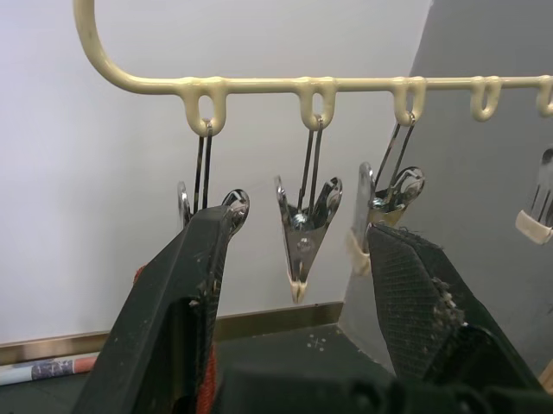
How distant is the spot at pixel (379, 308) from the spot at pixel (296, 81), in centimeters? around 13.7 cm
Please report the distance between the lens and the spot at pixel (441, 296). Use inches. around 2.7 in
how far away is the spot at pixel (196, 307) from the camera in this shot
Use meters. around 0.063 m
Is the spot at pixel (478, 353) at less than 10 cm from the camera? yes
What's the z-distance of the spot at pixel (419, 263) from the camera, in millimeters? around 76 mm
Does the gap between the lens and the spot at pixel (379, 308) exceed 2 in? yes
